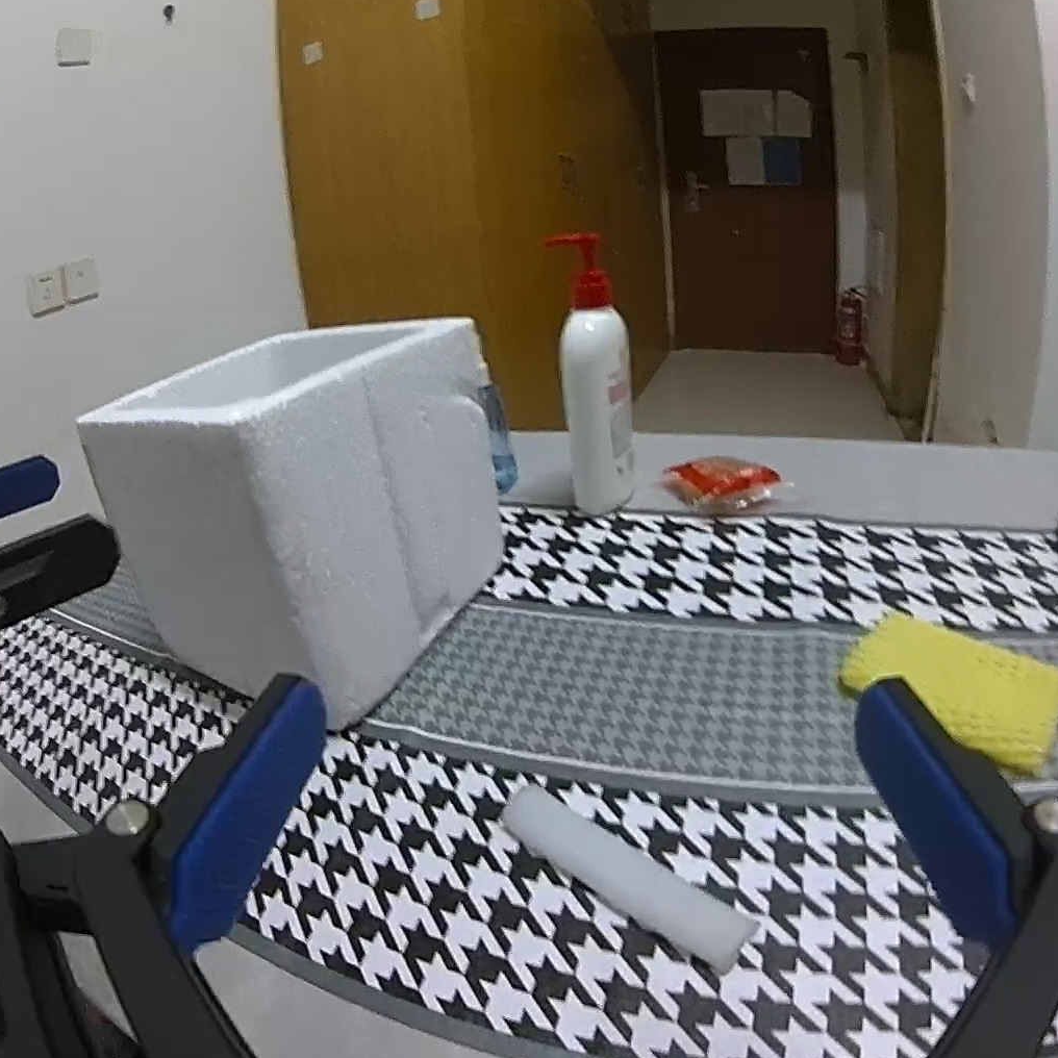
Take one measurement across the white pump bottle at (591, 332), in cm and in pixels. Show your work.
True size: about 19.9 cm
Opposite edges: (582, 233), (608, 511)
Apparent size = sqrt((608 - 582)^2 + (511 - 233)^2) = 279 px
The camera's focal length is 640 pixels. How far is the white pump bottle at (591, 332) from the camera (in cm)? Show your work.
Distance = focal length * true size / apparent size = 640 * 19.9 / 279 = 45.6 cm
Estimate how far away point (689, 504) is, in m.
0.474
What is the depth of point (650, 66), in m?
3.118
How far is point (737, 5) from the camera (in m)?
2.899
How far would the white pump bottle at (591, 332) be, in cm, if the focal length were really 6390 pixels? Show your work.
Distance = focal length * true size / apparent size = 6390 * 19.9 / 279 = 455.8 cm
